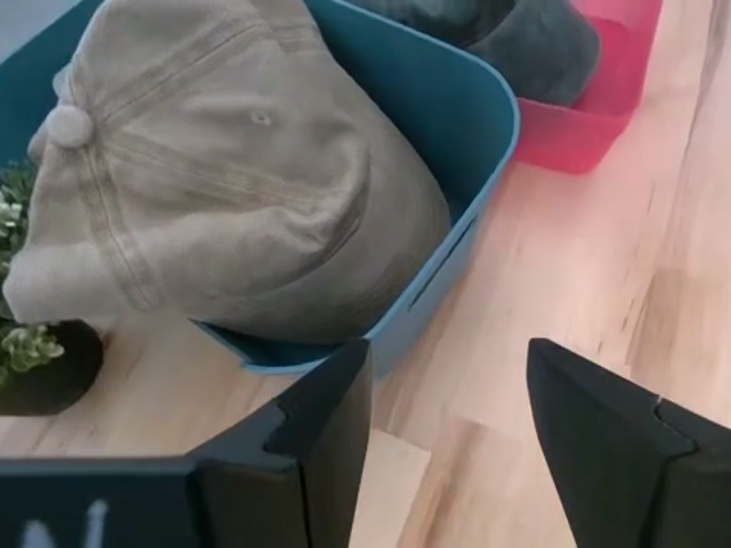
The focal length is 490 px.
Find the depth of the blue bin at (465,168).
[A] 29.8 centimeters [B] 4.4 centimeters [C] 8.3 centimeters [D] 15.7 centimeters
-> A
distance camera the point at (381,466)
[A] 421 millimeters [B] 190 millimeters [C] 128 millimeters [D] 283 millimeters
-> D
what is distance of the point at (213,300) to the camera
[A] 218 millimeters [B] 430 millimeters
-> A
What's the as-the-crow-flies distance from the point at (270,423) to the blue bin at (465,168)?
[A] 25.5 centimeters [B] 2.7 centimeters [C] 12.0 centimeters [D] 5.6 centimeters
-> A
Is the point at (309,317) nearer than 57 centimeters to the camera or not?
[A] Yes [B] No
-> A
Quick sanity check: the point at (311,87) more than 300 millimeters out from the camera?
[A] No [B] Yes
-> A
